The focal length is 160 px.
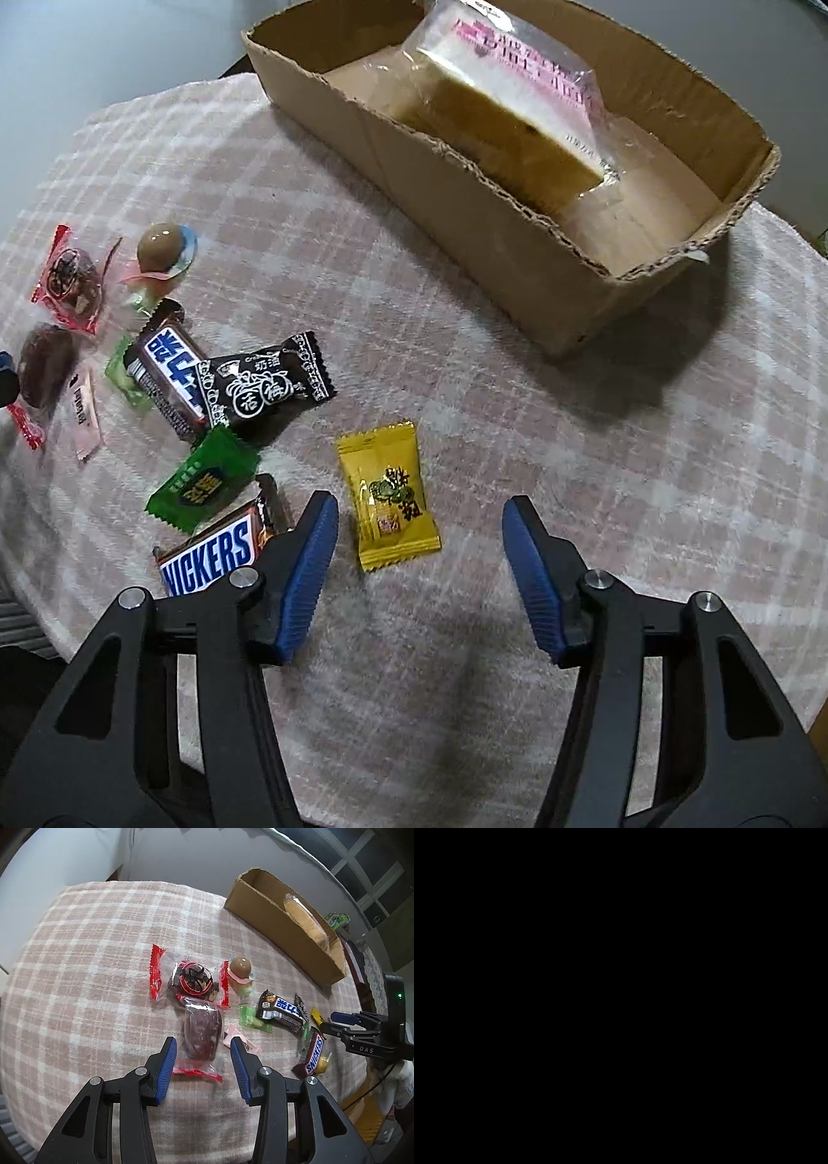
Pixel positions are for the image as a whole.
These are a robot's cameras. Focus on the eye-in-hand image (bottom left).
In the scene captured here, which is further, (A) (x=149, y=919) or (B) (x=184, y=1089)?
(A) (x=149, y=919)

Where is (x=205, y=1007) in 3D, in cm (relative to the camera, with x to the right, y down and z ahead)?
(0.1, 0.6, 13.9)

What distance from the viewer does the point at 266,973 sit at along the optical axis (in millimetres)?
215

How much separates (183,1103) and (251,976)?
6.75 inches

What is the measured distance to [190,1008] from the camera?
0.135m

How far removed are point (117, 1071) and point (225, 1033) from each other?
114mm

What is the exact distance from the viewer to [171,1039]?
0.113 m

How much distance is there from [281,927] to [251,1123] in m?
0.271

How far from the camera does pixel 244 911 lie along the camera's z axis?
0.226 m

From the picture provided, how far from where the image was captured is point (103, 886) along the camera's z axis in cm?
18.3

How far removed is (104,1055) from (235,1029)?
135 millimetres

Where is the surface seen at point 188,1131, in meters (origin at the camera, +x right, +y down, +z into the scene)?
(-0.015, 0.129, 0.115)

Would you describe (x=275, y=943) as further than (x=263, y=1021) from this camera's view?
Yes

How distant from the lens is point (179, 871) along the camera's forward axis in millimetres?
507

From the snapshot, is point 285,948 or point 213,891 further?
point 213,891

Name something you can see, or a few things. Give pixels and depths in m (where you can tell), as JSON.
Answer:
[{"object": "red-ended wrapper", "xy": [194, 981], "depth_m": 0.147}, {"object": "round chocolate ball", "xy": [241, 967], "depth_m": 0.183}, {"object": "plaid-covered table", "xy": [78, 983], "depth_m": 0.132}, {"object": "pink packet", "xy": [233, 1034]}]

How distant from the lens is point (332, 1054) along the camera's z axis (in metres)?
0.207

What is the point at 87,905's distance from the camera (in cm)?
16.4
